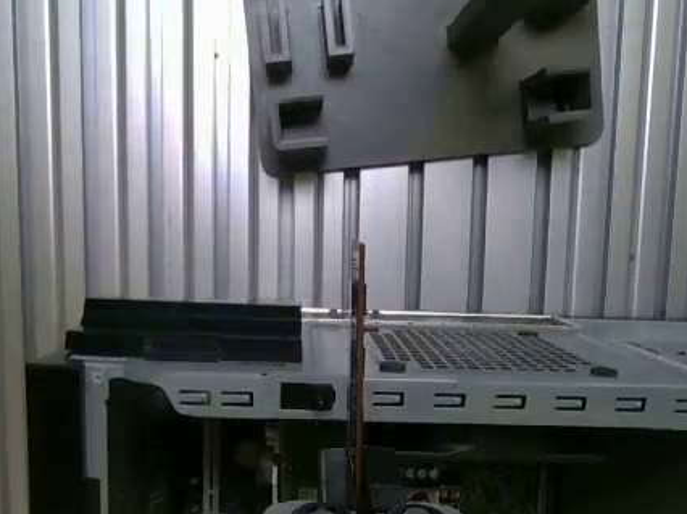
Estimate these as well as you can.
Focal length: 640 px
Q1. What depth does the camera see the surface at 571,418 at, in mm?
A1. Roughly 233 mm.

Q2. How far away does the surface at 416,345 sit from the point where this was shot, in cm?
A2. 29.4 cm.

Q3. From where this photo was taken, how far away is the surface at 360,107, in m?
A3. It's about 0.382 m away.

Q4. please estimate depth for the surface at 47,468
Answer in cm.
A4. It's 22.0 cm away.

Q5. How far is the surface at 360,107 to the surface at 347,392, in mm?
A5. Somewhere around 208 mm.

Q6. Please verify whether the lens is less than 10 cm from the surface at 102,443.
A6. No

